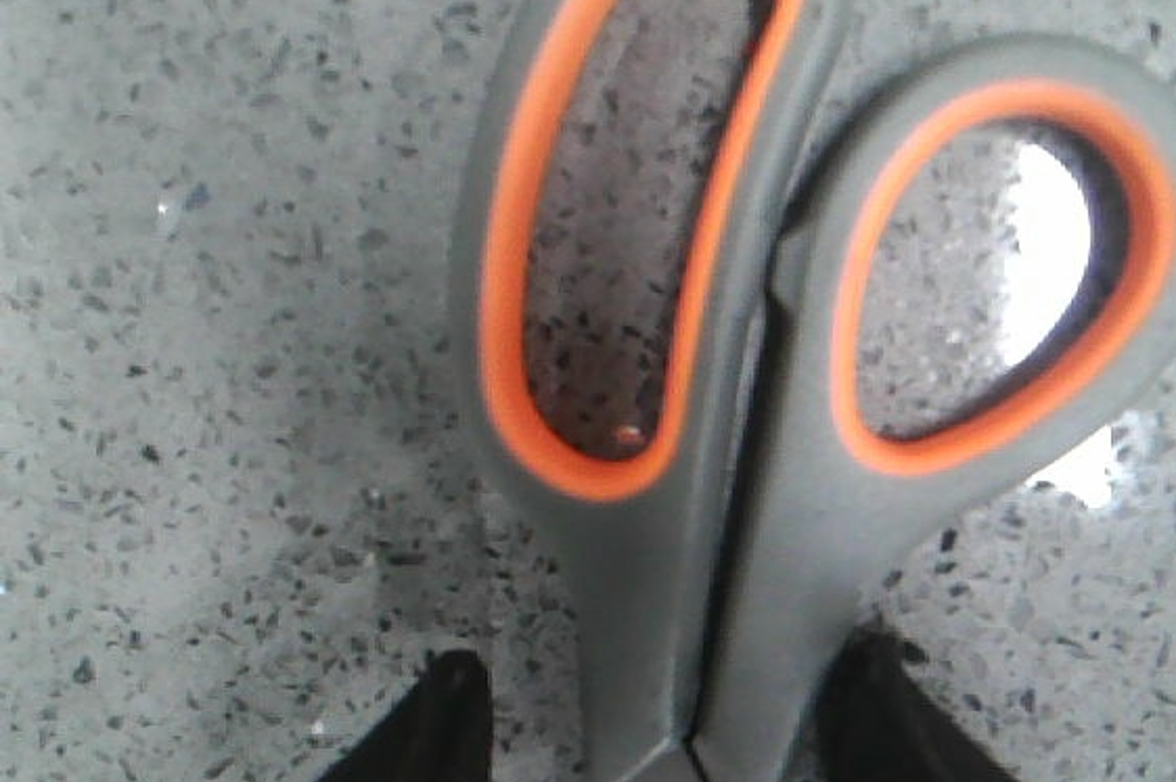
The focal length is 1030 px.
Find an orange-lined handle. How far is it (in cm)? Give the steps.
Location: (1076, 109)
Edges: (849, 450), (1121, 110)
Size in the image = √((1121 - 849)² + (450 - 110)²) = 435 px
True size ≈ 4.5 cm
Distance from the camera = focal length × true size / size in the image = 1030 × 4.5 / 435 = 10.7 cm
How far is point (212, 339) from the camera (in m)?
0.130
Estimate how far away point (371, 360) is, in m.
0.128
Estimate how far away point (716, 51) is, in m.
0.118
